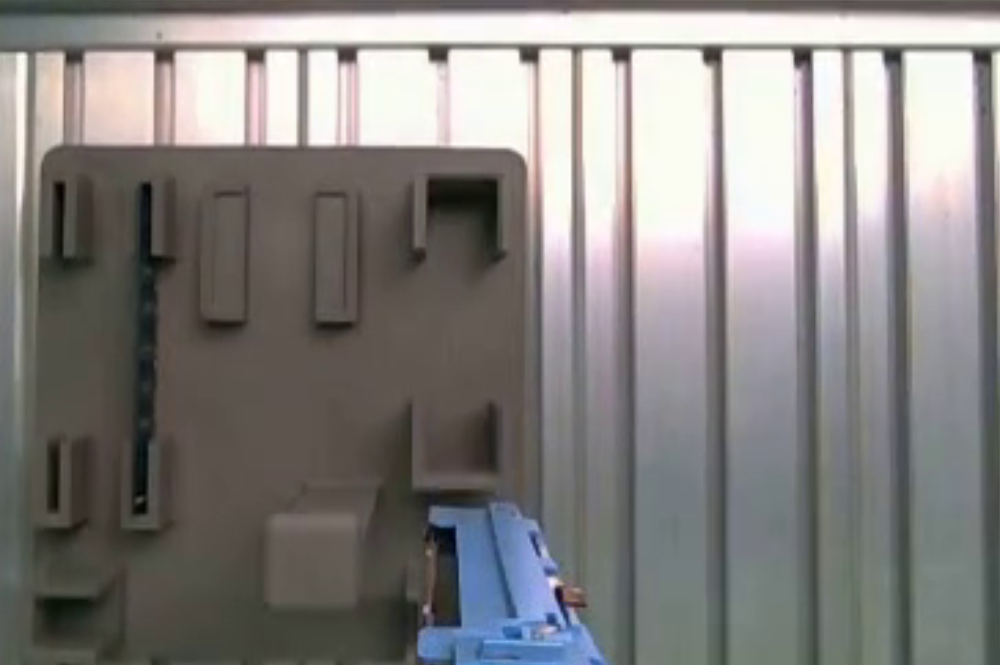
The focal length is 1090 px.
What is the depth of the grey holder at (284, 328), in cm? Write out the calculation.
True span ≈ 21.4 cm
Opposite edges: (278, 149), (278, 658)
Span in the image = 658 − 149 = 509 px
Distance = focal length × true span ÷ span in the image = 1090 × 21.4 ÷ 509 = 45.8 cm
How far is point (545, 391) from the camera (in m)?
0.467
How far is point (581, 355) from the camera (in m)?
0.468
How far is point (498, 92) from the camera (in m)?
0.472
